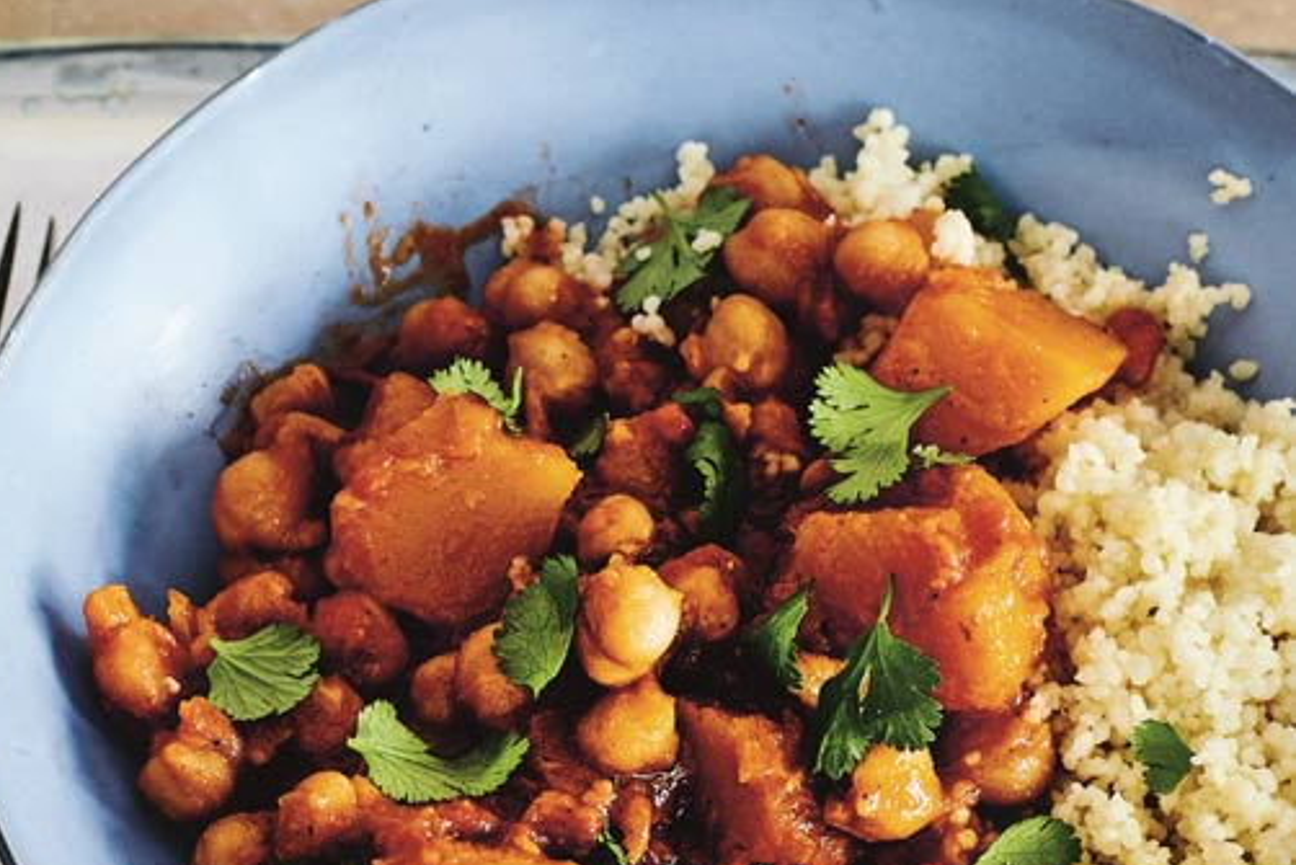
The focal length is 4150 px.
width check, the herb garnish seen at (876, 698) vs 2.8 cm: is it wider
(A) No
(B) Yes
(A)
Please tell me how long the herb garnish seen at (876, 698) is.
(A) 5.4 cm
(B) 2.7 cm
(B)
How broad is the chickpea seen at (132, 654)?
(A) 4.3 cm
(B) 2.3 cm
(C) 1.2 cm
(C)
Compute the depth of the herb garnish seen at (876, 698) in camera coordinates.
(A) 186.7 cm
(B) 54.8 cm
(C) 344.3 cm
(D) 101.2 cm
(B)
